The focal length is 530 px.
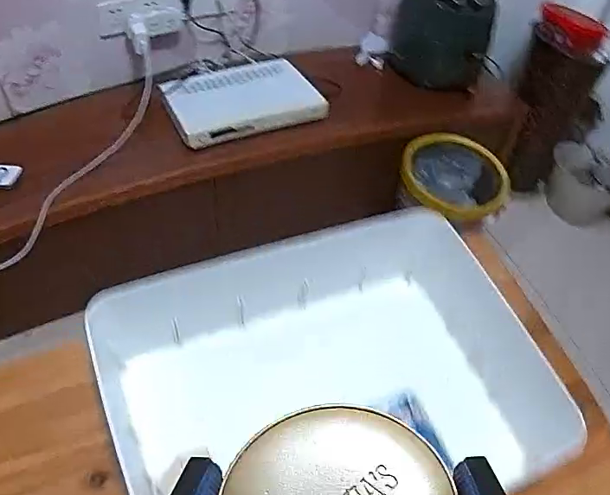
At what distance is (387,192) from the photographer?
4.337 ft

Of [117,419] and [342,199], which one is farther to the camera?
[342,199]

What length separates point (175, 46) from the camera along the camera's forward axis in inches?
45.98

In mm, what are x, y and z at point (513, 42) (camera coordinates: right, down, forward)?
(617, -648, 1456)

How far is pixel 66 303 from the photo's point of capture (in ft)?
3.623

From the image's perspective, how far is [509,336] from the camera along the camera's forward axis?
0.381m

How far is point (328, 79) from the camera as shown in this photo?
4.093 ft

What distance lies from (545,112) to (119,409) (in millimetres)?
1349

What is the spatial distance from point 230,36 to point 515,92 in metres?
0.760

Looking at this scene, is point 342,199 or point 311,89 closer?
point 311,89

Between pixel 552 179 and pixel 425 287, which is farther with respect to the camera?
pixel 552 179

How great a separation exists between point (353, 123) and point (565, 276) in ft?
2.466

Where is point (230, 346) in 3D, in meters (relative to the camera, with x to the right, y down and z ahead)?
(-0.061, 0.080, 0.426)

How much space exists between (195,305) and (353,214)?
3.179 ft

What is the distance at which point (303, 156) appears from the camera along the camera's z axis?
110.6 cm

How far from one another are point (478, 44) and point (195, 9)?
661 mm

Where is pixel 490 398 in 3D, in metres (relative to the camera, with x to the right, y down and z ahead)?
(0.155, 0.123, 0.411)

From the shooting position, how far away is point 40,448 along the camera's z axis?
1.156 feet

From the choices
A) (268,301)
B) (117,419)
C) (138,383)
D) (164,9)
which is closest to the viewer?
(117,419)

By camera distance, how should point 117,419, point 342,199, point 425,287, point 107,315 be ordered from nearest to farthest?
1. point 117,419
2. point 107,315
3. point 425,287
4. point 342,199

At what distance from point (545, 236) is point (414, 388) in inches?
48.56

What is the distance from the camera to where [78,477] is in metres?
0.342

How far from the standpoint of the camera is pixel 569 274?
54.22 inches
